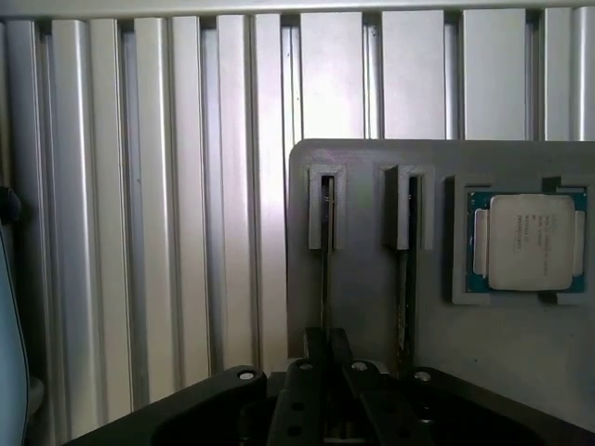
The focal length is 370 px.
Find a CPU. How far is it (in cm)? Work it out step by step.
Position in the image: (524, 241)
Edges: (470, 240), (584, 242)
Size in pixels = sqrt((584 - 470)**2 + (242 - 240)**2) = 114 px
Actual size ~ 5.1 cm
Distance from the camera = focal length * actual size / size in pixels = 370 * 5.1 / 114 = 16.6 cm
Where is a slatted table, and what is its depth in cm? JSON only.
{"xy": [140, 232], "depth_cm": 18.0}
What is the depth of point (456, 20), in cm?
17.9
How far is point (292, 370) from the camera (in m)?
0.11
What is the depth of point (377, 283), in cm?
17.1
